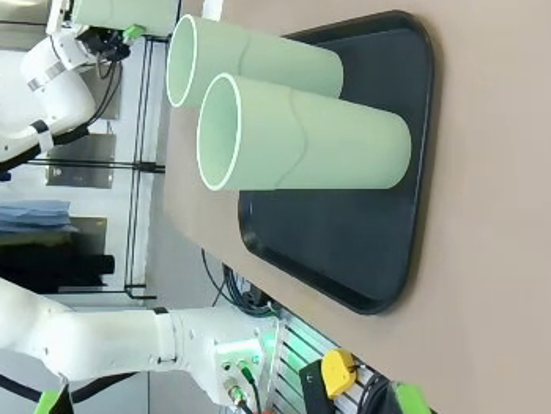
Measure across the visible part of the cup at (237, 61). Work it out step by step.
True span ≈ 17.0 cm
Edges: (167, 61), (340, 61)
Span in pixels = 340 − 167 = 173 px
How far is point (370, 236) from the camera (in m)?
0.495
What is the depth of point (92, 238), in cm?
431.6
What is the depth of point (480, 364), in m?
0.368
